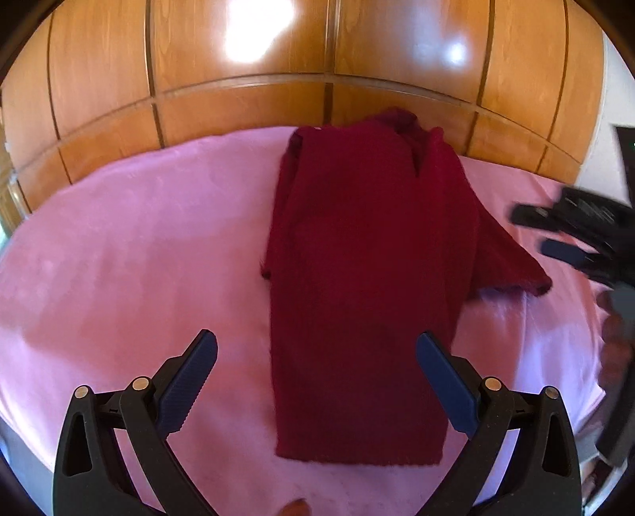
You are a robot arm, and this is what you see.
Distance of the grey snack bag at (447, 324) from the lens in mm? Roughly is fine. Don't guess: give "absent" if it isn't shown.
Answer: absent
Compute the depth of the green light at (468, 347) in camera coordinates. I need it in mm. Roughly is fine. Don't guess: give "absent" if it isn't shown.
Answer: absent
